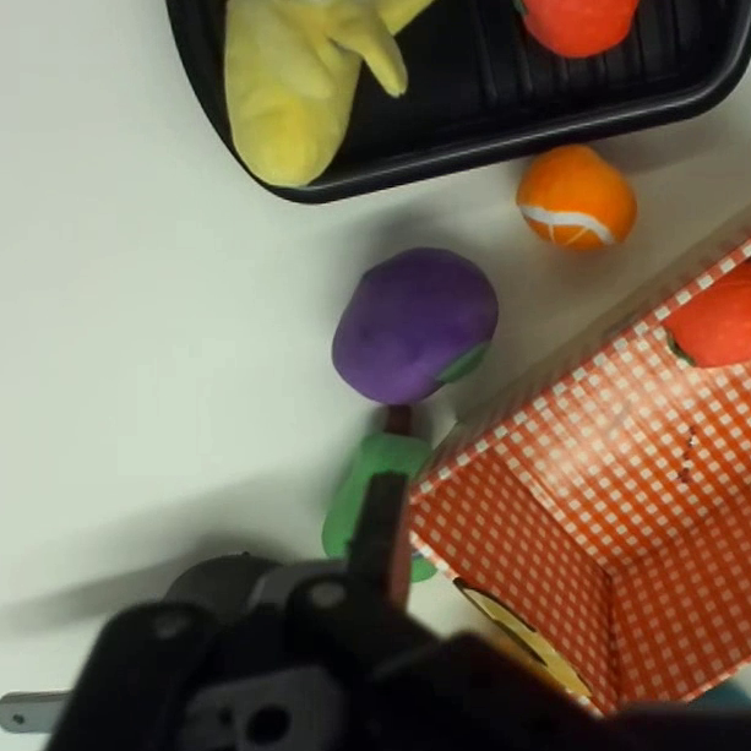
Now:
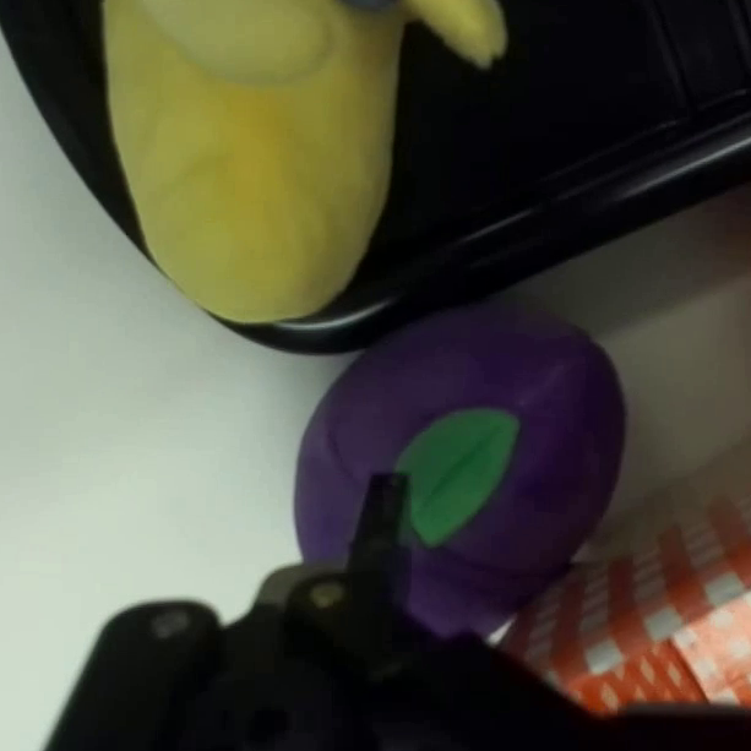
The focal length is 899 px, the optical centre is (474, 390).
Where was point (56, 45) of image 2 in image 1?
[194, 30]
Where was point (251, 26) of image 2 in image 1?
[306, 78]
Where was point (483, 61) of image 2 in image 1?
[395, 95]
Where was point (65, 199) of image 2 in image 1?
[172, 94]
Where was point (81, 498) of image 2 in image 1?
[153, 255]
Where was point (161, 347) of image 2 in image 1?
[211, 182]
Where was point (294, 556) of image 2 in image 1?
[265, 305]
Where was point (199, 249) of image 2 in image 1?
[261, 151]
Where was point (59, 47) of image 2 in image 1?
[196, 31]
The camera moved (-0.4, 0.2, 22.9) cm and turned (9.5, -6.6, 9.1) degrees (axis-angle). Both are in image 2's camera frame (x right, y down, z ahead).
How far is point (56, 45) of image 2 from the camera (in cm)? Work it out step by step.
In image 1: (194, 30)
Lens distortion: small
With the camera's turn undone = (194, 30) rotated by (-9.5, 6.6, -9.1) degrees = (276, 238)
Shift in x = 276 - 56 = 220 px
Pixels from centre = 276 - 474 = -198 px
Depth = (focal length · move right - pixels from centre · move ahead) / shift = (899 · (-0.4) - (-198) · 22.9) / 220 = (-359.6 - (-4534.2)) / 220 = 4174.6 / 220 = 19.0 cm
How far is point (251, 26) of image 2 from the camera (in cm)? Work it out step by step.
In image 1: (306, 78)
Lens distortion: small
With the camera's turn undone = (306, 78) rotated by (-9.5, 6.6, -9.1) degrees = (383, 261)
Shift in y = 261 - 26 = 235 px
Pixels from centre = 261 - 390 = -129 px
Depth = (focal length · move down - pixels from centre · move ahead) / shift = (899 · 0.2 - (-129) · 22.9) / 235 = (179.8 - (-2954.1)) / 235 = 3133.9 / 235 = 13.3 cm
